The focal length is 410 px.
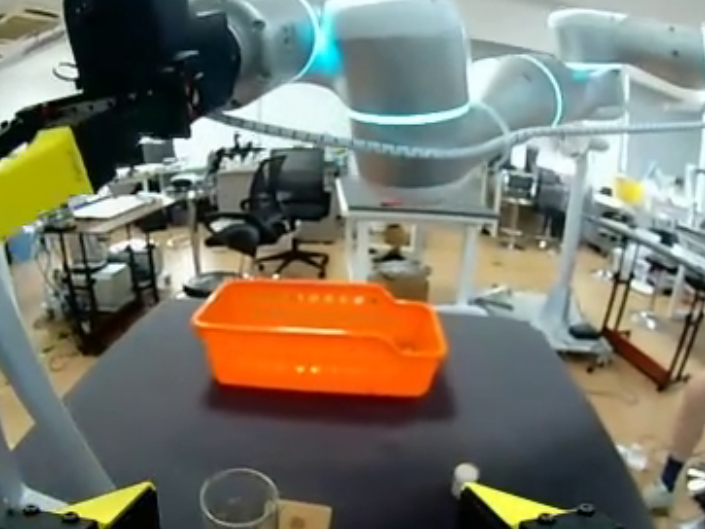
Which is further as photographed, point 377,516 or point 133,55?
point 377,516

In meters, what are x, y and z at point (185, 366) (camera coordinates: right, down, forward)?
(-0.224, 0.133, 0.509)

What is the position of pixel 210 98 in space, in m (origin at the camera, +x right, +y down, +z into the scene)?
(-0.079, -0.101, 0.219)

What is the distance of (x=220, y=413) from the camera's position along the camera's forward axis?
0.42m

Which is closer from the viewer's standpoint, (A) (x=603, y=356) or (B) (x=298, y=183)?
(A) (x=603, y=356)

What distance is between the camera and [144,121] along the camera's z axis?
0.14m

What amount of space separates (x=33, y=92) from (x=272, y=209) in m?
4.49

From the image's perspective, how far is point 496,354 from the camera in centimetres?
58.5

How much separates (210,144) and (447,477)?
5510 millimetres

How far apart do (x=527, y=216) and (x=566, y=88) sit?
472.9 centimetres

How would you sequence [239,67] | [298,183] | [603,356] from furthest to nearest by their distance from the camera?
[298,183] > [603,356] > [239,67]

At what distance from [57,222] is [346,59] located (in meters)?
2.04

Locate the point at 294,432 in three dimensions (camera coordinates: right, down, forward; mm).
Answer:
(-59, 175, 403)

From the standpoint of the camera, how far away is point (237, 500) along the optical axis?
96 millimetres

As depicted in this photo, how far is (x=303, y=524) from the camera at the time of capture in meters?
0.20

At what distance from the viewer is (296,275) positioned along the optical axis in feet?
10.16

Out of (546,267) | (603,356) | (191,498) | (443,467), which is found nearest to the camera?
(191,498)

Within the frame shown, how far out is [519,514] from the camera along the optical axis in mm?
83

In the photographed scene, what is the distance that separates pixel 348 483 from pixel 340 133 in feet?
16.46

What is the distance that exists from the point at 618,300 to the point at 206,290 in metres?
3.17

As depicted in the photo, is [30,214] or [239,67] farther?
[239,67]

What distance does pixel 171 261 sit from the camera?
134.32 inches

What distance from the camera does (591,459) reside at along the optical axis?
0.37 meters
